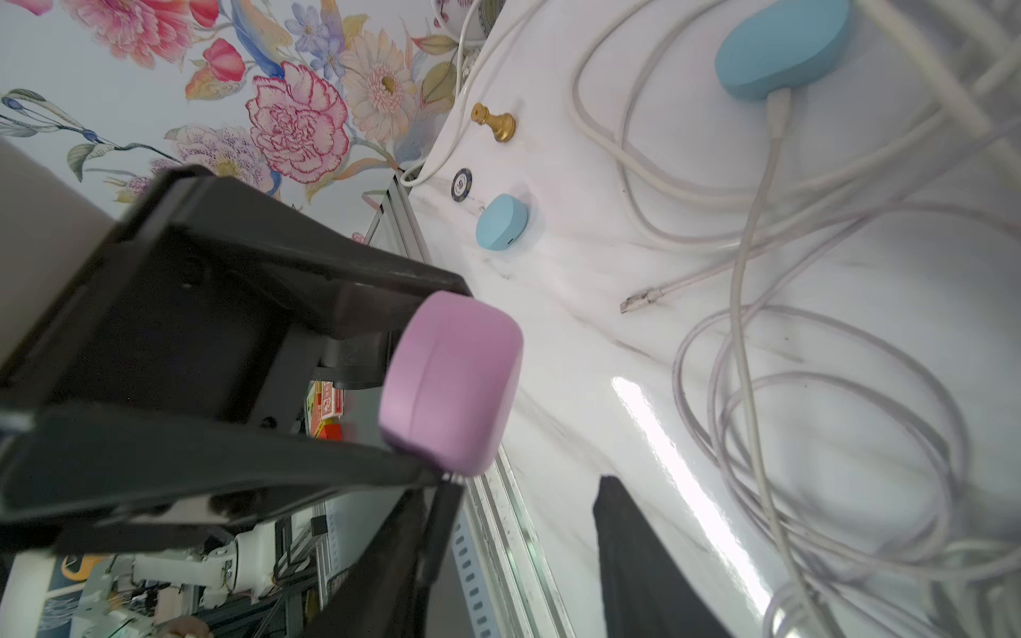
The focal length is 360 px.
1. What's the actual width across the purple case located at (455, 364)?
2.8 centimetres.
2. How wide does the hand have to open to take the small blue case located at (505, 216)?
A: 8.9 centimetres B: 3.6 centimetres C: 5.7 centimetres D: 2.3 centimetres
C
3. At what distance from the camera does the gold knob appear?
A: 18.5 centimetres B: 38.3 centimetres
B
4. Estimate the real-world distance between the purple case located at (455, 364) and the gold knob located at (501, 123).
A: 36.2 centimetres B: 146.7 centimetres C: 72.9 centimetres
A
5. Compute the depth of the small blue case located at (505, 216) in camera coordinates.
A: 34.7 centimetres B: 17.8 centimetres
A
